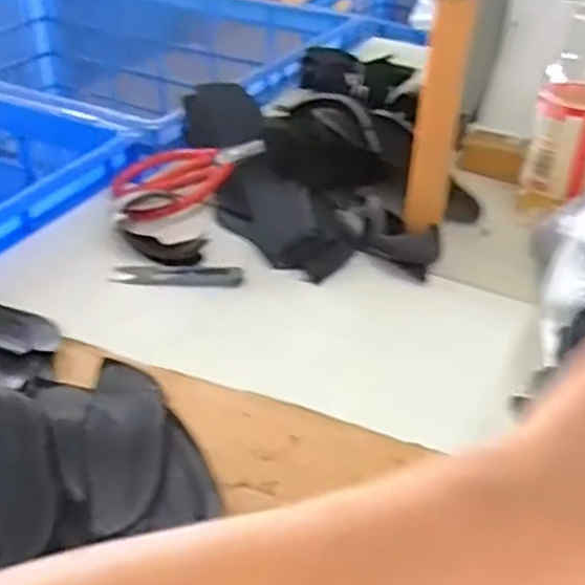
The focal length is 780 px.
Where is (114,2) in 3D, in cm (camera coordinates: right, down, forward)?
(-33.7, -55.0, 147.9)

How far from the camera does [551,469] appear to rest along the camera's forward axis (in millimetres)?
193

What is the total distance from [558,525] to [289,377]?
0.358 metres

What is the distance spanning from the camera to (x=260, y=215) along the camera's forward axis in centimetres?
65.4

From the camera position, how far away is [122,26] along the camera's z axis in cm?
150.3

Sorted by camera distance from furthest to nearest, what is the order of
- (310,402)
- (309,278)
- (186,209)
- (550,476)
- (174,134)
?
(174,134), (186,209), (309,278), (310,402), (550,476)

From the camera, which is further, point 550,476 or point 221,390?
point 221,390

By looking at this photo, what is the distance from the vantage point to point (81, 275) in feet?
2.002

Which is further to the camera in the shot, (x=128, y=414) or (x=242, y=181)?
(x=242, y=181)

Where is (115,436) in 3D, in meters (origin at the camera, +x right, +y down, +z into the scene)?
(-0.103, 0.085, 0.455)

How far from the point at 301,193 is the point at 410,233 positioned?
103mm

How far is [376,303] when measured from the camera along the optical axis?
1.952ft

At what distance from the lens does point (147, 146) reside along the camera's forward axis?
0.802m

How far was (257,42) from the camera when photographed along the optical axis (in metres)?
1.230

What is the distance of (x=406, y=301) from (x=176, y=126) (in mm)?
355

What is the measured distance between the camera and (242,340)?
0.565 metres

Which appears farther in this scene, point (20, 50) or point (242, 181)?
point (20, 50)

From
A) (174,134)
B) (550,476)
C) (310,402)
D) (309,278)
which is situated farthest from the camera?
(174,134)

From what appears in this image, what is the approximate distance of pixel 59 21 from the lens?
56.70 inches

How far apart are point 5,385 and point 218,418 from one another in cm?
13.4

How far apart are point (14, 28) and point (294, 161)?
3.038ft

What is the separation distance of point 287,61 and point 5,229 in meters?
0.463

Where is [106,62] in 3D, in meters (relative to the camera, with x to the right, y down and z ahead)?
(-0.364, -0.450, 1.525)
